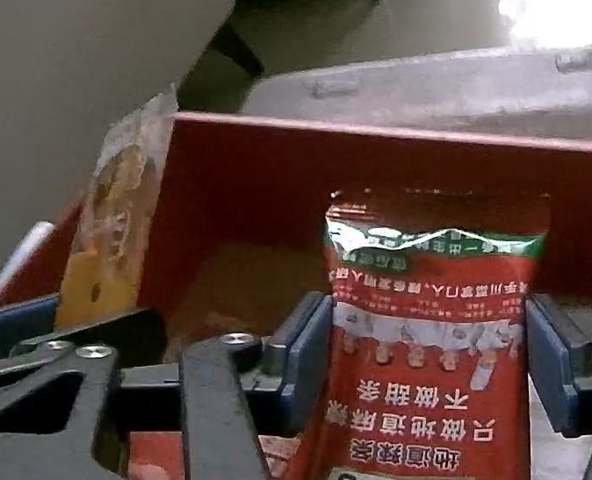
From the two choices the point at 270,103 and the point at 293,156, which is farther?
the point at 270,103

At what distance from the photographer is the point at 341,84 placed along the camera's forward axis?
15.26 inches

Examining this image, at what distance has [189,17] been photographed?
70.6 cm

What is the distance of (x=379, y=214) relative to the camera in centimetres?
14.2

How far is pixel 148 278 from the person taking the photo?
0.979ft

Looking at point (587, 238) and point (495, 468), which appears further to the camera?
point (587, 238)

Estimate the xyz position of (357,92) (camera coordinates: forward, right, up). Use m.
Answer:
(0.377, 0.035, 0.086)

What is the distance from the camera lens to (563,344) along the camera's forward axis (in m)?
0.101

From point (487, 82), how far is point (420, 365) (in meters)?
0.257

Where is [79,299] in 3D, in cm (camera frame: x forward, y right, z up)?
(18.9, -6.5, -1.9)

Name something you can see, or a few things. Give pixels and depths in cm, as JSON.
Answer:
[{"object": "grey lid", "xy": [487, 91], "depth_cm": 33.8}, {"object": "red packet", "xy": [435, 336], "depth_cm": 12.8}]

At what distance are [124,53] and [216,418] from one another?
60.5 cm

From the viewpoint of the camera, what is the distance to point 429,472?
0.384 ft

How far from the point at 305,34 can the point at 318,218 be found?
66.1cm

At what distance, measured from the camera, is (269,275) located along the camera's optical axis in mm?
300

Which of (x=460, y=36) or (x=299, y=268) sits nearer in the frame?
(x=299, y=268)

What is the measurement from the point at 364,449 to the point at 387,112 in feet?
0.861

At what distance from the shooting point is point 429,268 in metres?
0.134
